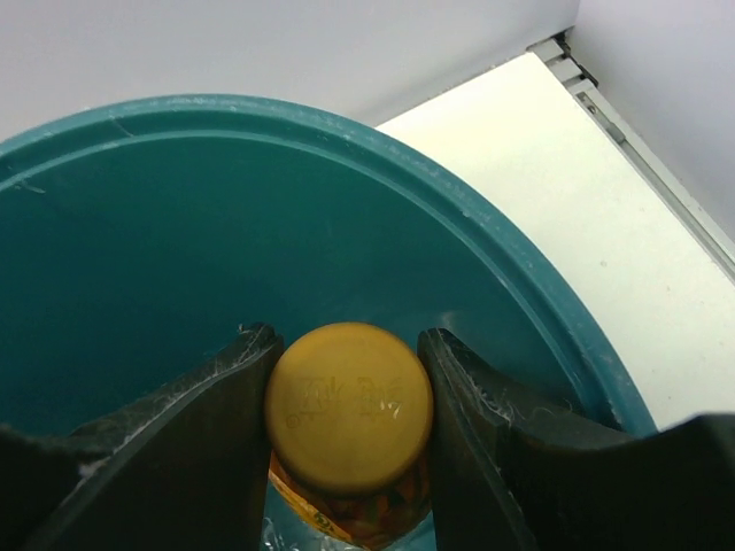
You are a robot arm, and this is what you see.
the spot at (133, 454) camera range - 2.2 in.
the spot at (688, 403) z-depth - 13.0 in.
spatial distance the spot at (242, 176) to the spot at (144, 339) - 4.0 in.
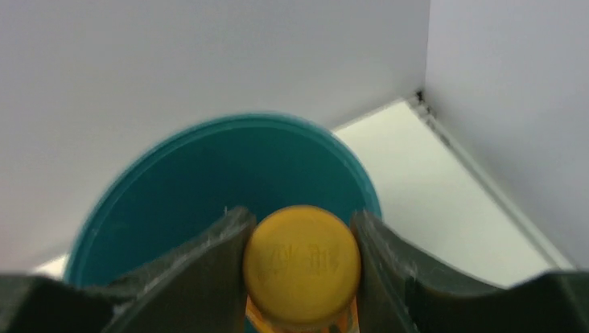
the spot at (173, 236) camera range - 14.2 in.
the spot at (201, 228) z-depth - 15.4 in.
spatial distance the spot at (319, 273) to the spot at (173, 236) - 11.5 in.
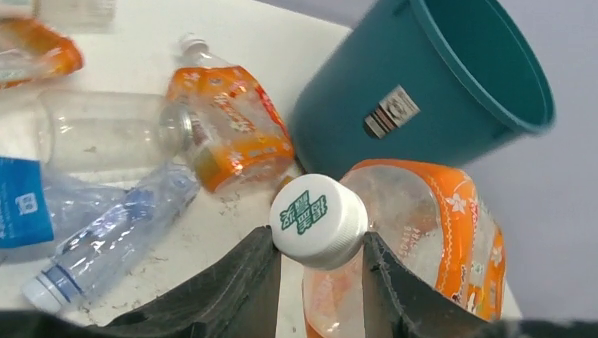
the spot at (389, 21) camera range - 16.9 in.
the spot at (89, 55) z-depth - 19.5 in.
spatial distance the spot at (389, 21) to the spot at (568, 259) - 22.6 in.
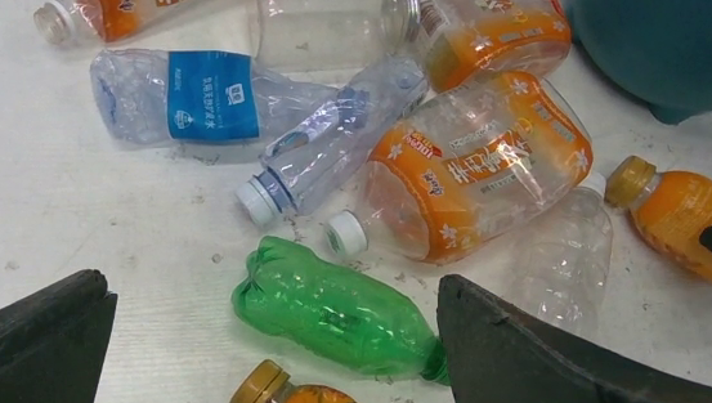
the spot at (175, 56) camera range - 16.0 in.
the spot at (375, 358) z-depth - 14.0 in.
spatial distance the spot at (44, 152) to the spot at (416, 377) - 12.2 in.
